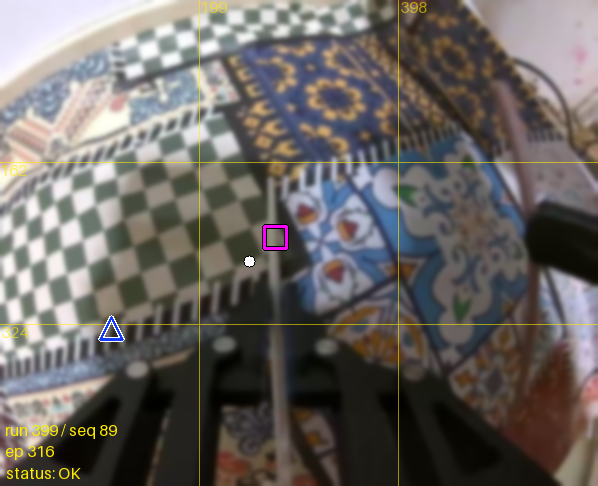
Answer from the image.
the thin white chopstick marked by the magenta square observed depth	13.4 cm
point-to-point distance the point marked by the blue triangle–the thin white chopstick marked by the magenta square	9.5 cm
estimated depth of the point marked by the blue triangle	11.1 cm
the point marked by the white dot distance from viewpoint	13.2 cm
